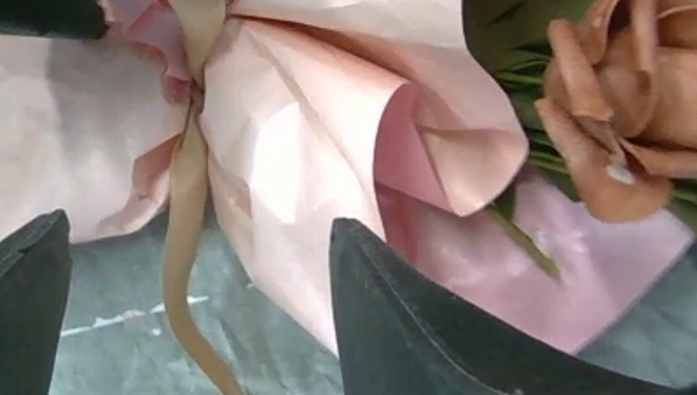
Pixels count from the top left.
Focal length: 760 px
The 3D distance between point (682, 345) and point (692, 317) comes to 0.9 cm.
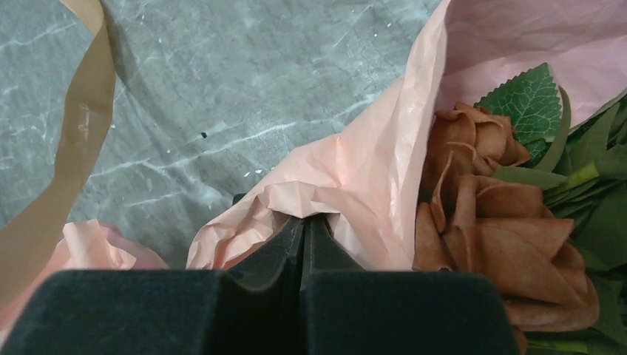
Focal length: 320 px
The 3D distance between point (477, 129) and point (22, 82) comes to 38.5 cm.
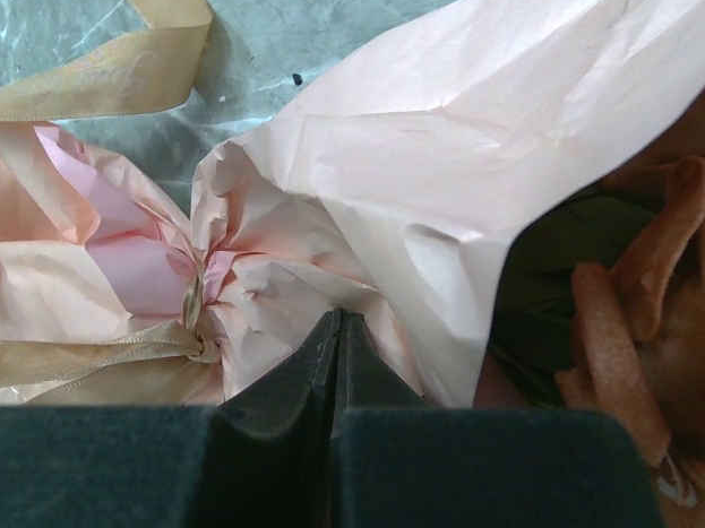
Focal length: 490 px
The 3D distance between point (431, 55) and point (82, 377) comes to 13.5 cm.
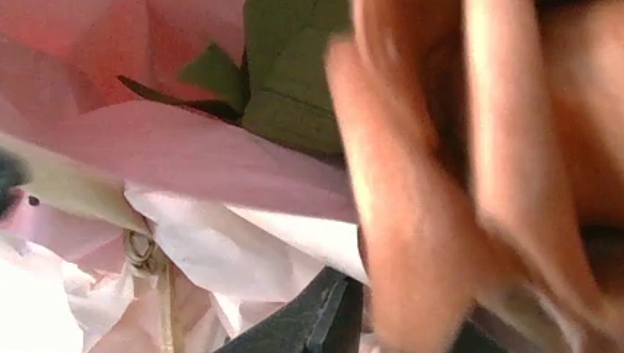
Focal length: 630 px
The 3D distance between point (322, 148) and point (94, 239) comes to 7.4 cm.
